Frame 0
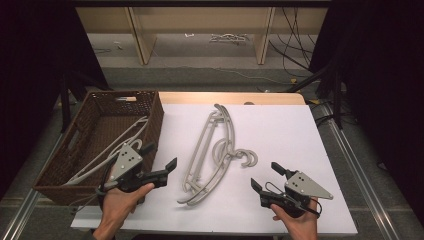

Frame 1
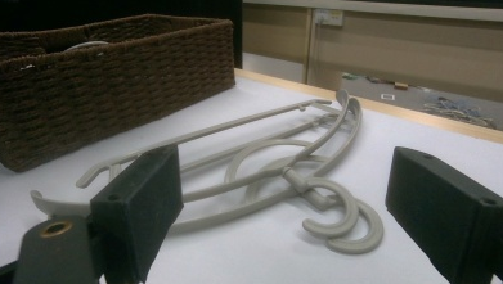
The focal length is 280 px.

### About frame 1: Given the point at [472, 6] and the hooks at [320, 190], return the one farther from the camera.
point at [472, 6]

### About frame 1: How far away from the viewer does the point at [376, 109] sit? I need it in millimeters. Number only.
503

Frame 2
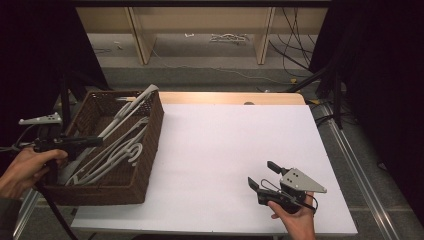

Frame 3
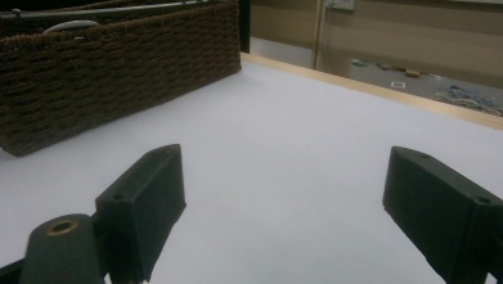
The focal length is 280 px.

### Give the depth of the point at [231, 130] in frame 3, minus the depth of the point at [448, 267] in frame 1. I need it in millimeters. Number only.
294

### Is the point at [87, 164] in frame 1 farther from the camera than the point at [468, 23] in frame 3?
No.

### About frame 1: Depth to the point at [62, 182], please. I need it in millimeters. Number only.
317

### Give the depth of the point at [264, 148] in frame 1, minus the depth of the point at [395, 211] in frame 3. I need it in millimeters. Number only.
273

